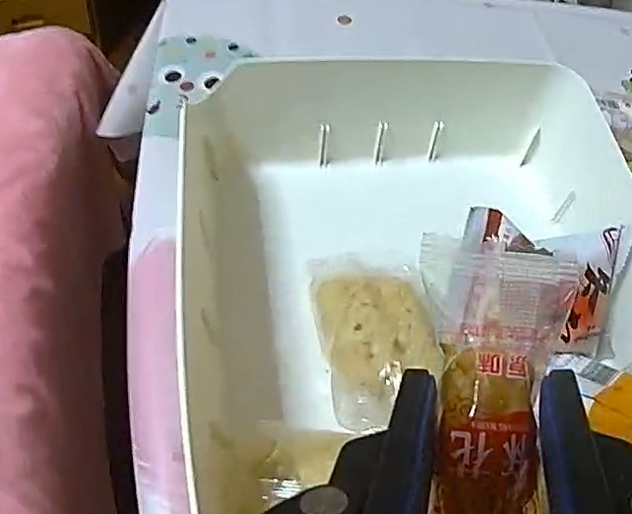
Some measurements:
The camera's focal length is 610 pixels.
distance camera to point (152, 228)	14.8 inches
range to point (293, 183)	15.7 inches
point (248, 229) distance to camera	14.9 inches
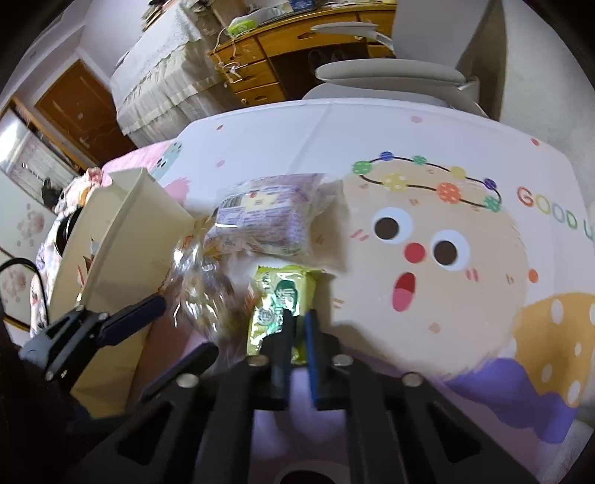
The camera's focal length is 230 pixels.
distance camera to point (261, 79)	37.0 inches
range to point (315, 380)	2.8 inches
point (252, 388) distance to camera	2.6 inches
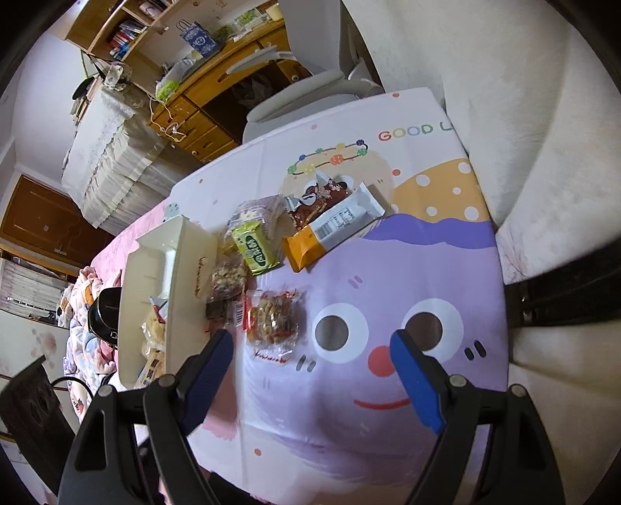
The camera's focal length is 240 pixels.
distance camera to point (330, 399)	9.4 inches
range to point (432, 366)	3.1 inches
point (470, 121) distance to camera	6.7 inches
